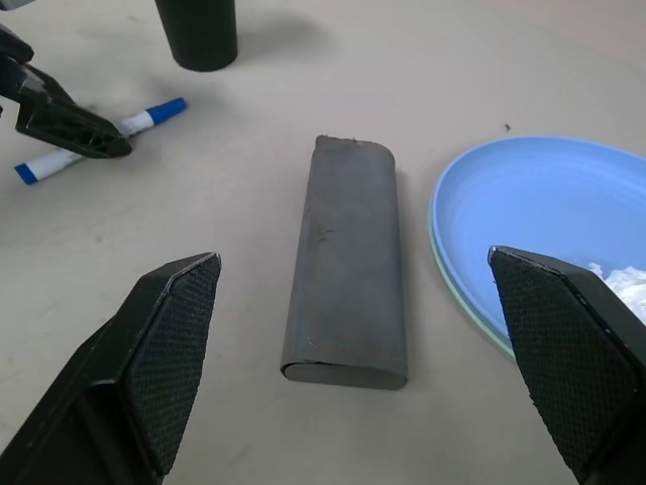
Question: What's the distance from my viewpoint to the crumpled white paper wad seen at (622, 285)?
Answer: 0.212 m

Question: the grey case seen at (347, 273), width
Answer: 0.058 m

Question: How do the light blue plate seen at (525, 212) and the grey case seen at (347, 273) compare, which is closer to the camera?
Answer: the grey case

